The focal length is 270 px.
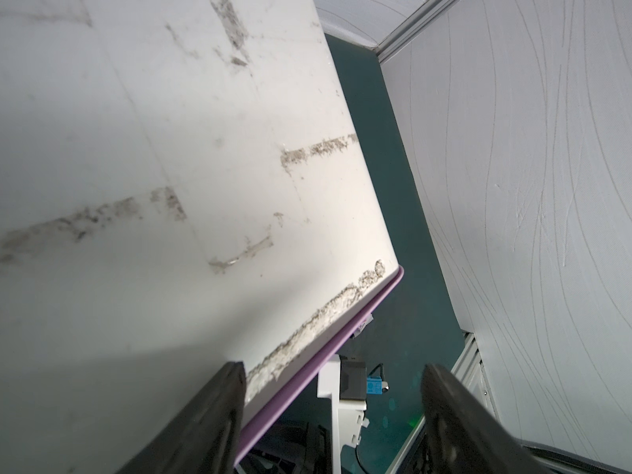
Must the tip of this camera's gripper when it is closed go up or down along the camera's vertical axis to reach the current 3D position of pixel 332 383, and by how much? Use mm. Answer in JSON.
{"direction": "down", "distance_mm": 77}

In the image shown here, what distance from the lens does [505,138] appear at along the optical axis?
1.690 ft

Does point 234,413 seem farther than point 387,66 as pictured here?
No

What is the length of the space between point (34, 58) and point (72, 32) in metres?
0.013

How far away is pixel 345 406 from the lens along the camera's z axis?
0.769 ft

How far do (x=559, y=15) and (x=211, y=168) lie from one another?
25.37 inches

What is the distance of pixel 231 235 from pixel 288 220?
3.2 cm

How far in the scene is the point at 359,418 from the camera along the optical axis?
0.765 feet

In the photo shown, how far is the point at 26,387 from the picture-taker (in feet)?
0.234

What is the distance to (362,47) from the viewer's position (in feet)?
1.909

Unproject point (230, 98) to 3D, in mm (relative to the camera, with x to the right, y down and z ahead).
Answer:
(-36, -56, 116)

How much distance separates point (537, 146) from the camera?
0.481m

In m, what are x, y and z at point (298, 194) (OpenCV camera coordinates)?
(-0.009, -0.020, 0.137)

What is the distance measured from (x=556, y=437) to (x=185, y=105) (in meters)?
0.918

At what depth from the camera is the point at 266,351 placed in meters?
0.114

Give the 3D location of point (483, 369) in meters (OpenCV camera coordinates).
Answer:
(0.441, 0.325, 0.672)

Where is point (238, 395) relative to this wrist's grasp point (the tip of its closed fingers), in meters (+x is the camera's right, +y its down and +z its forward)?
(-0.034, 0.004, 0.001)

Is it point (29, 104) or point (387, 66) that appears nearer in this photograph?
point (29, 104)

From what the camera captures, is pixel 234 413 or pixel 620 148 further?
pixel 620 148

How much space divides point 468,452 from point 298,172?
0.120 metres

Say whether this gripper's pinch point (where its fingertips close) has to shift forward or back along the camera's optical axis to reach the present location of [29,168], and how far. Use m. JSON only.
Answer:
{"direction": "back", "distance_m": 0.022}

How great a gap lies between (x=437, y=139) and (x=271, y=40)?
577mm

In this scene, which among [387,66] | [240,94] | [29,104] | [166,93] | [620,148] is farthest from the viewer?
[387,66]

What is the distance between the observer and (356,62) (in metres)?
0.556

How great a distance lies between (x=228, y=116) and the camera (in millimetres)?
114

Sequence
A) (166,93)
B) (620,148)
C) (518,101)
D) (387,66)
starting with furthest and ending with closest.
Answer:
(387,66), (518,101), (620,148), (166,93)

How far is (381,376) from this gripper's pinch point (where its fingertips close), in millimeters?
396
